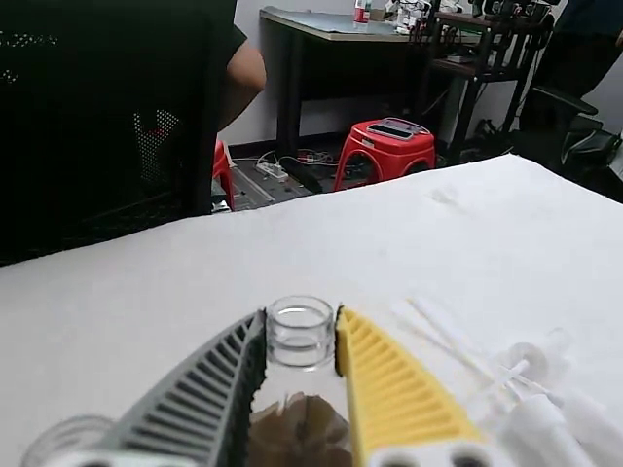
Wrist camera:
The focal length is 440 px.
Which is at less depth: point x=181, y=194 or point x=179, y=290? Point x=179, y=290.
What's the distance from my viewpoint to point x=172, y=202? About 507mm.
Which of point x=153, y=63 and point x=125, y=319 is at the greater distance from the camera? Point x=153, y=63.
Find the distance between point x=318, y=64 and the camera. About 1827mm.
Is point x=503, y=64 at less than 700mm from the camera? No.
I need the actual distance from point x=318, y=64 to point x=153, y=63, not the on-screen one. About 1552mm.
